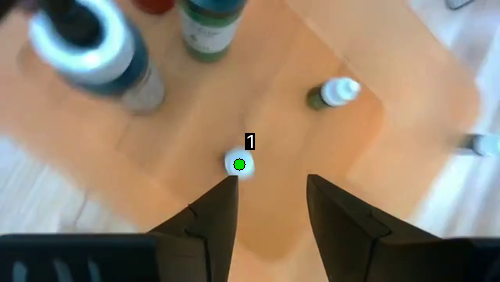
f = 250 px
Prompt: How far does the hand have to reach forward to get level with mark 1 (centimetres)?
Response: 5.9 centimetres

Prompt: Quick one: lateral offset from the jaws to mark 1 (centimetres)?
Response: left 1.8 centimetres

